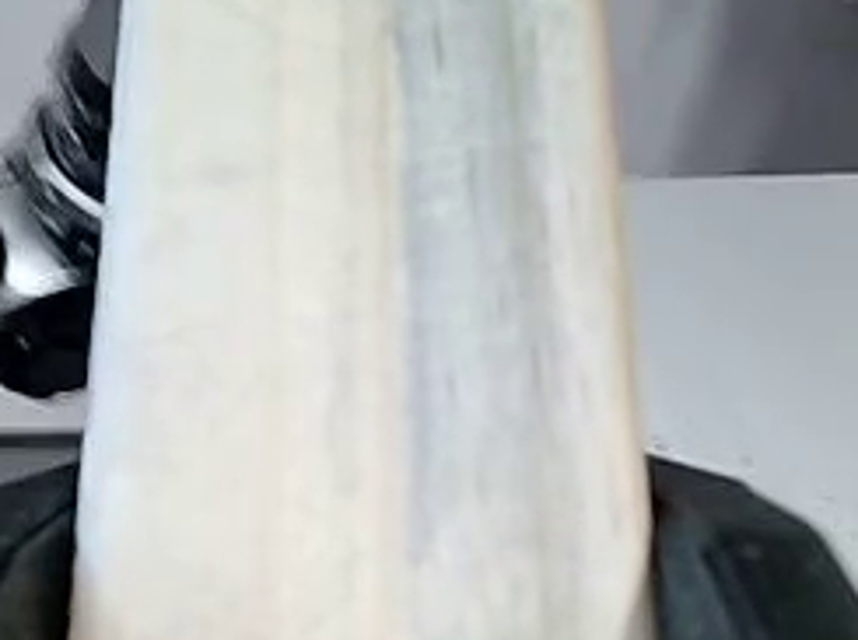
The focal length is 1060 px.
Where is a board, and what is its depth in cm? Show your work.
Location: (351, 396)
Edges: (96, 342), (632, 364)
Span in pixels = sqrt((632 - 96)^2 + (364 - 342)^2) = 536 px
Actual span: about 4.1 cm
Distance = focal length * actual span / span in pixels = 1060 * 4.1 / 536 = 8.1 cm
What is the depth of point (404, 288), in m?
0.08
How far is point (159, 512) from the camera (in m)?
0.08
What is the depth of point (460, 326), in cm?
8.0
